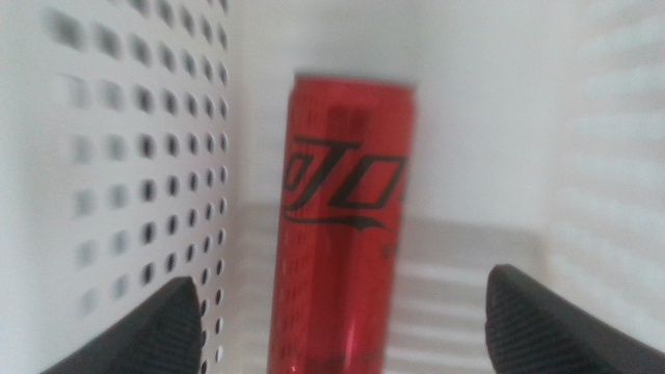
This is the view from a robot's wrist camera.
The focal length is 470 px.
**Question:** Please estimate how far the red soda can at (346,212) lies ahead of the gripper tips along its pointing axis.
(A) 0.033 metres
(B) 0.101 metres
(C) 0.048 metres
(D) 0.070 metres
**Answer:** D

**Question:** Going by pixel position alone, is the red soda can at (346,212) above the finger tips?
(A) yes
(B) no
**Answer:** A

